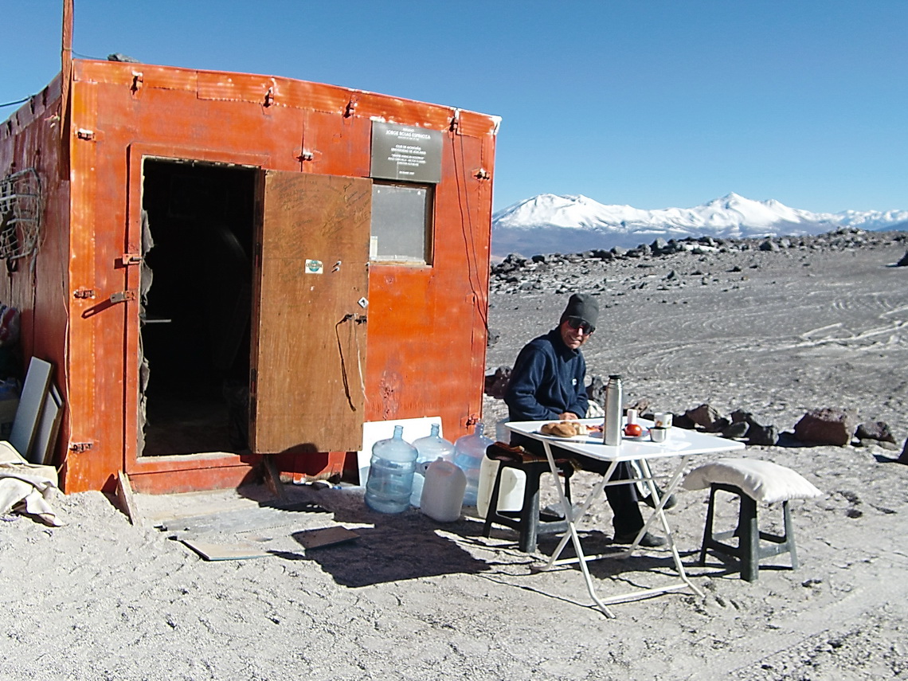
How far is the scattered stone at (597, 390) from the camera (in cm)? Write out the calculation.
Edges: (597, 375), (597, 403)
Real span parallel to the image plane ~ 34.4 cm
Span in pixels = 403 - 375 = 28 px
Focal length ~ 890 px
Distance = focal length * real span / span in pixels = 890 * 34.4 / 28 = 1093.4 cm
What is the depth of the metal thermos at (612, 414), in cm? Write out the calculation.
Edges: (615, 374), (611, 446)
Real span parallel to the image plane ~ 38.2 cm
Span in pixels = sqrt((615 - 611)**2 + (446 - 374)**2) = 72 px
Distance = focal length * real span / span in pixels = 890 * 38.2 / 72 = 472.2 cm
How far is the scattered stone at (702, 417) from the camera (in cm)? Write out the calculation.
Edges: (685, 415), (720, 416)
Real span parallel to the image plane ~ 37.9 cm
Span in pixels = sqrt((720 - 685)**2 + (416 - 415)**2) = 35 px
Distance = focal length * real span / span in pixels = 890 * 37.9 / 35 = 963.7 cm
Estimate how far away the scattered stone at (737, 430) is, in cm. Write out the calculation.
Edges: (722, 432), (749, 428)
Real span parallel to the image plane ~ 27.8 cm
Span in pixels = sqrt((749 - 722)**2 + (432 - 428)**2) = 27 px
Distance = focal length * real span / span in pixels = 890 * 27.8 / 27 = 916.4 cm
